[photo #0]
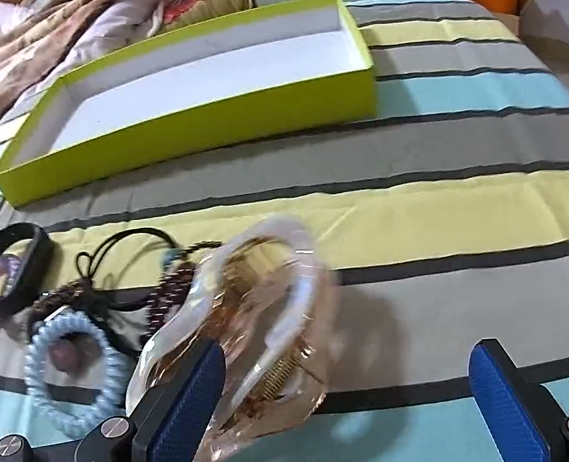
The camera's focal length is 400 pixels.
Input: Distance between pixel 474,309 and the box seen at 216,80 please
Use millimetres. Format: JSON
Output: {"answer_mm": 249}
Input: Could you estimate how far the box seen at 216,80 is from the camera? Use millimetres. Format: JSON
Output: {"answer_mm": 294}
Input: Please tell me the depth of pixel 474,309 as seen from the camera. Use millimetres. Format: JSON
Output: {"answer_mm": 137}
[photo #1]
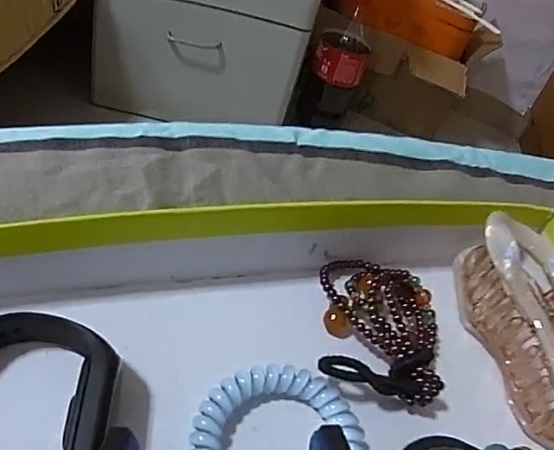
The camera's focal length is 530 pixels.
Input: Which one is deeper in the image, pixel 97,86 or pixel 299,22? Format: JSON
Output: {"answer": "pixel 97,86"}
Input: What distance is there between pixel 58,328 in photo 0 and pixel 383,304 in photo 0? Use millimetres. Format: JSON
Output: {"answer_mm": 141}
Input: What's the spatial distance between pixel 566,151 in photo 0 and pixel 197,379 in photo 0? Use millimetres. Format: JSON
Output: {"answer_mm": 209}
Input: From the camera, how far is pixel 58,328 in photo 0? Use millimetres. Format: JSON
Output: {"answer_mm": 155}
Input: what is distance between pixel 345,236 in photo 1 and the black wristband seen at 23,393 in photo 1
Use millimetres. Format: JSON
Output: {"answer_mm": 122}
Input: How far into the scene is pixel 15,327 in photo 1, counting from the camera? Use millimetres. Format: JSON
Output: {"answer_mm": 139}
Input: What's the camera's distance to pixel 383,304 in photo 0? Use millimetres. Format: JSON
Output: {"answer_mm": 149}
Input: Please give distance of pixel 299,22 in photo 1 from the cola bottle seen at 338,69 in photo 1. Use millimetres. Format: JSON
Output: {"answer_mm": 162}
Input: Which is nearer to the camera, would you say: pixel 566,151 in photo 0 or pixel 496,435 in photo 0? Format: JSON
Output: {"answer": "pixel 496,435 in photo 0"}
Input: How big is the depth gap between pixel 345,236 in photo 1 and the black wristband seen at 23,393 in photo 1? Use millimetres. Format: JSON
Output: {"answer_mm": 54}
